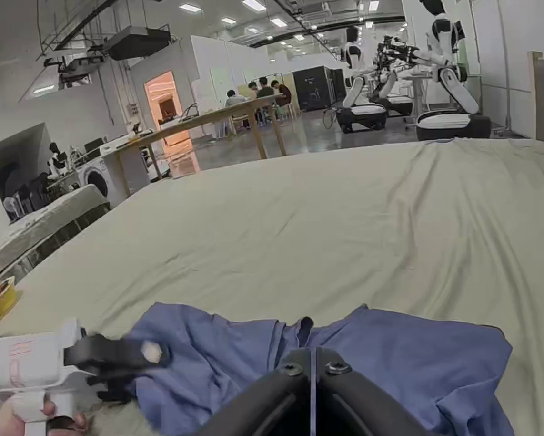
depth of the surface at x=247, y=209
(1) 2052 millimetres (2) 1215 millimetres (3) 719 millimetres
3
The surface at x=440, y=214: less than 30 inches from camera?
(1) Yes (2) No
1
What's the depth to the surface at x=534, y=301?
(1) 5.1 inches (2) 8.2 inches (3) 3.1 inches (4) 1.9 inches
2
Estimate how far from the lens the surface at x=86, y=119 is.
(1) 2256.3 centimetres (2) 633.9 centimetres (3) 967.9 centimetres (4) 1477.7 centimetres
2
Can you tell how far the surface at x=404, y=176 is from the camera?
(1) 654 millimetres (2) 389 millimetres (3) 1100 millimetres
1
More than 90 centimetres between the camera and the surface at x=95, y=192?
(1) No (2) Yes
2
